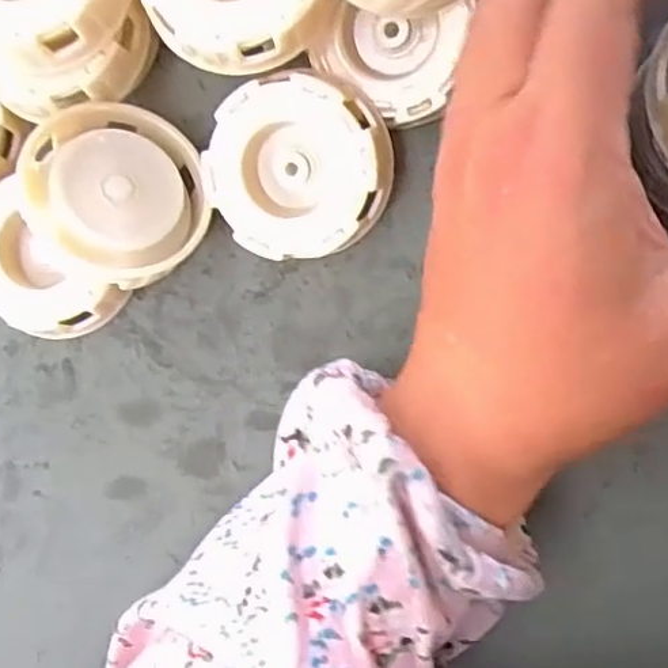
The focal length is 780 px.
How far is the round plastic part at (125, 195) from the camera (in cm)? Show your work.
Endpoints: (19, 202), (211, 204)
True size: about 6.7 cm
Size in pixels = sqrt((211 - 19)^2 + (204 - 202)^2) = 192 px
Distance from the camera = focal length * true size / size in pixels = 780 * 6.7 / 192 = 27.2 cm
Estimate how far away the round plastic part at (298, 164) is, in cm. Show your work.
Endpoints: (202, 164), (394, 164)
True size: about 6.5 cm
Size in pixels = 394 - 202 = 192 px
Distance from the camera = focal length * true size / size in pixels = 780 * 6.5 / 192 = 26.4 cm
